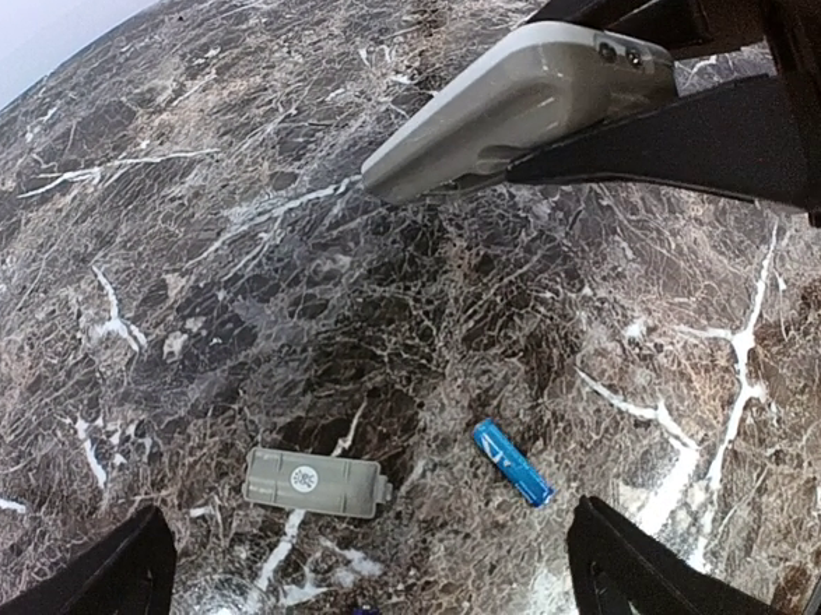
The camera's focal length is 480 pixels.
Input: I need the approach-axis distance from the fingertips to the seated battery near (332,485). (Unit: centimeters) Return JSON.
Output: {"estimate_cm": 7.2}
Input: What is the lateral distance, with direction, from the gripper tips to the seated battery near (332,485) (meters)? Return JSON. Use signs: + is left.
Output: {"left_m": 0.015}
